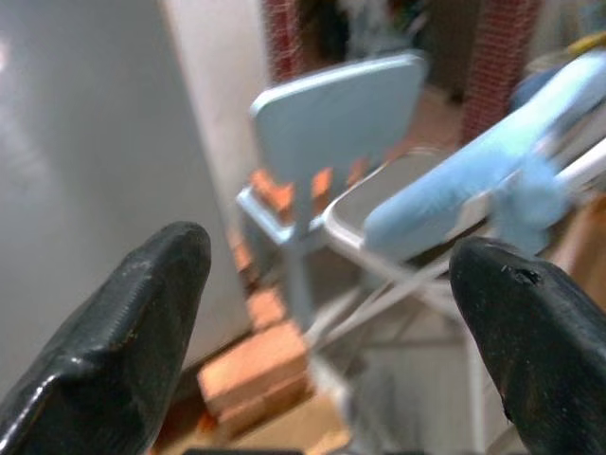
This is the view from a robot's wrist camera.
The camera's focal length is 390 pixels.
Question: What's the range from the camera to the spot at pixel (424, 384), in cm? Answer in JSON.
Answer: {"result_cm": 86.9}

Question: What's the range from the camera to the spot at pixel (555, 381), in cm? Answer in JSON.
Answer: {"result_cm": 6.2}

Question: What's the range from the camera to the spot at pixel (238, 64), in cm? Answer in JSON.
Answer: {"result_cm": 89.5}

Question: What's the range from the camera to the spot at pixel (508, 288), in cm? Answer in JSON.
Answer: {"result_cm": 7.6}

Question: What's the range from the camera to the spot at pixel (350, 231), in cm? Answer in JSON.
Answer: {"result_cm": 66.8}

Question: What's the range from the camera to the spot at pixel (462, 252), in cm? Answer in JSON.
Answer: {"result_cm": 10.0}

